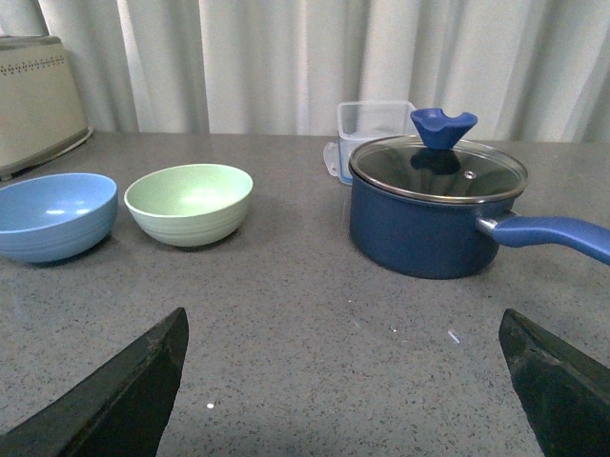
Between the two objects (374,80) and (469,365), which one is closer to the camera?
(469,365)

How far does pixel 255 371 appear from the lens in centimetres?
26.7

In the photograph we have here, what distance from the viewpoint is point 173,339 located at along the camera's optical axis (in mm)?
89

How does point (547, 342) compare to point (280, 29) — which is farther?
point (280, 29)

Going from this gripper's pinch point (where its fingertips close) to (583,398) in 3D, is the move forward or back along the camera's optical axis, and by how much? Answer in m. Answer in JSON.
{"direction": "back", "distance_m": 0.027}

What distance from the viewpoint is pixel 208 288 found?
347 mm

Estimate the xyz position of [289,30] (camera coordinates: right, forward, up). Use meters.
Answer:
(-0.029, 0.669, 0.359)

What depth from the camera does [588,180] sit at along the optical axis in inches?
22.65

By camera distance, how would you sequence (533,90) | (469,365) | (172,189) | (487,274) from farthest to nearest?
(533,90)
(172,189)
(487,274)
(469,365)

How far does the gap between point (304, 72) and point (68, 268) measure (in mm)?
513

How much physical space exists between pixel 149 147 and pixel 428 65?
1.771 ft

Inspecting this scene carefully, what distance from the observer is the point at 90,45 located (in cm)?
69.5

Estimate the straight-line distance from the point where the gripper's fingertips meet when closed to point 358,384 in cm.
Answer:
17.9

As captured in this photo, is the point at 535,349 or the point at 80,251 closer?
the point at 535,349

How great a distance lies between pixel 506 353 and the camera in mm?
97

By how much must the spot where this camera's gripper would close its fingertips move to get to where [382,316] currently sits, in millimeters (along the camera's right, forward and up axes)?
(56, 215, -47)

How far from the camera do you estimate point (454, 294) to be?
1.110 feet

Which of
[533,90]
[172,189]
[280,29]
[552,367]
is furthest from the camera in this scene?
[533,90]

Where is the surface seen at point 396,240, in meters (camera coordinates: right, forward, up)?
(0.083, 0.346, -0.007)

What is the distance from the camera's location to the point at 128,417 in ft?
0.237

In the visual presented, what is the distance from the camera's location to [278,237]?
425 millimetres

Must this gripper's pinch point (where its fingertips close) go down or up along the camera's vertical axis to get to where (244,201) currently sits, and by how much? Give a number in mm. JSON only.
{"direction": "up", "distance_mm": 56}

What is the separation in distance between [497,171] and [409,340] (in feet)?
0.589

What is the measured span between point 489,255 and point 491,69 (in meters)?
0.474

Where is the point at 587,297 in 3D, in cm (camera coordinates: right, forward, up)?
(25.2, 33.6, -5.8)

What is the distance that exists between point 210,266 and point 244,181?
0.379 feet

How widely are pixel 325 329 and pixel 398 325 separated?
6.0 cm
